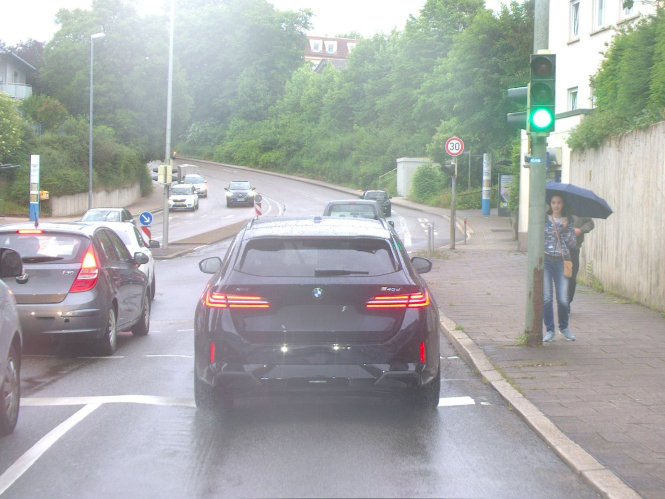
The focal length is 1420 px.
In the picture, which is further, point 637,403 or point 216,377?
point 637,403

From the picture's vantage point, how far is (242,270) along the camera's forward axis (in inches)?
386

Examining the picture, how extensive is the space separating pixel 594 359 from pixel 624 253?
34.0ft

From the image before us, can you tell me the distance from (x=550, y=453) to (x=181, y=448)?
2.45 m

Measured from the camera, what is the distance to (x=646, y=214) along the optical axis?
2235cm

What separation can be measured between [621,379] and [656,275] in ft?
29.8

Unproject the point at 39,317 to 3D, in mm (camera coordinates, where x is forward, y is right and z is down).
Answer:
(14997, -3079, 706)

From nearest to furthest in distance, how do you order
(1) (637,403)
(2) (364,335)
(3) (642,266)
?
(2) (364,335) < (1) (637,403) < (3) (642,266)

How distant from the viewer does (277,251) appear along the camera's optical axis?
985 centimetres

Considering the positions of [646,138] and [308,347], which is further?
[646,138]

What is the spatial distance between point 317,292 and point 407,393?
0.92m

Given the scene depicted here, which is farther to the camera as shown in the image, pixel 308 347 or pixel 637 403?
pixel 637 403

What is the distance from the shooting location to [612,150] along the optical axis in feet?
85.2

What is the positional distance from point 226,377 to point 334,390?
2.58 ft

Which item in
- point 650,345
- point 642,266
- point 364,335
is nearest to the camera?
point 364,335

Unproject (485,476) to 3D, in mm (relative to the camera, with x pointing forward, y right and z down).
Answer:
(9620, 1031, 1525)

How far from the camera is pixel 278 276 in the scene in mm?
9816

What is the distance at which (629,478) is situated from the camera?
809cm

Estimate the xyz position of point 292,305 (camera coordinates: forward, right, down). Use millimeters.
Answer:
(9672, -271, 374)

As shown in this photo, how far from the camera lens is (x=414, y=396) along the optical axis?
9730 mm

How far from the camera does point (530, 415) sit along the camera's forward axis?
1065 centimetres

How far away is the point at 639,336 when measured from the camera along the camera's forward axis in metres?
16.8

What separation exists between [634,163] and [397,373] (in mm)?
14787
